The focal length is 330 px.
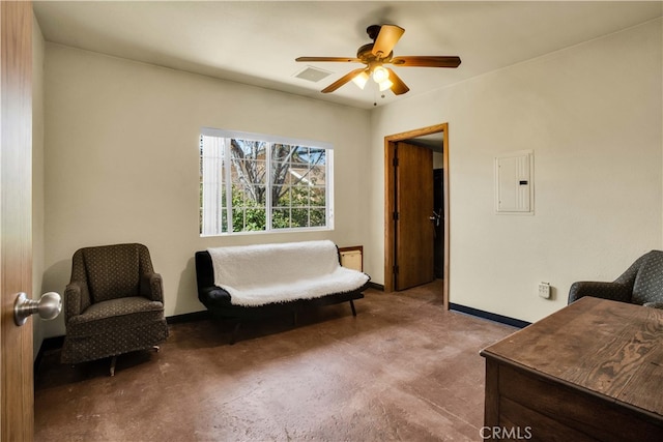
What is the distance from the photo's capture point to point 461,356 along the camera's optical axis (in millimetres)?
2557

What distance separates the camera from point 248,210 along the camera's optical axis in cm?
382

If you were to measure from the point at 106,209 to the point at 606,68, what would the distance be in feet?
14.4

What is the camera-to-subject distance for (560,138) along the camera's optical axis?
113 inches

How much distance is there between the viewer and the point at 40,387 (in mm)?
2121

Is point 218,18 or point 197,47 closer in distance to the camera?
point 218,18

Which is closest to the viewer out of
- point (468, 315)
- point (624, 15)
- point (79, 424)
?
point (79, 424)

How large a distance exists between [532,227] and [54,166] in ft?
13.9

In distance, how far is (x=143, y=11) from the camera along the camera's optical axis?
229 cm

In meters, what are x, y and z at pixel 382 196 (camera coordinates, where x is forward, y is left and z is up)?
(4.55, -0.71, 0.35)

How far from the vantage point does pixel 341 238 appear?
449 cm

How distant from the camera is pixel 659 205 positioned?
239cm

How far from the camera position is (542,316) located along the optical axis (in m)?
3.00

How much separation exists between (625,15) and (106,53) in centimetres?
412

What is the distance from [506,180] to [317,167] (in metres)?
2.26

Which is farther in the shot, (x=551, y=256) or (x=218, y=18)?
(x=551, y=256)

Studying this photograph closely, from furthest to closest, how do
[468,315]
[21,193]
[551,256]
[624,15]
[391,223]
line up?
1. [391,223]
2. [468,315]
3. [551,256]
4. [624,15]
5. [21,193]

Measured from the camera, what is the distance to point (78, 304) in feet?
7.40

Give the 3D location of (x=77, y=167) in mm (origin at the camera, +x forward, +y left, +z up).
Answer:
(2818, 2193, 464)

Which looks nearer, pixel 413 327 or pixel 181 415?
pixel 181 415

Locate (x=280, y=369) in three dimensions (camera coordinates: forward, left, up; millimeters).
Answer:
(2383, 374, -1080)

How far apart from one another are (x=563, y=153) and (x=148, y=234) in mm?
3848

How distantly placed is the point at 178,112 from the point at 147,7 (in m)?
1.13
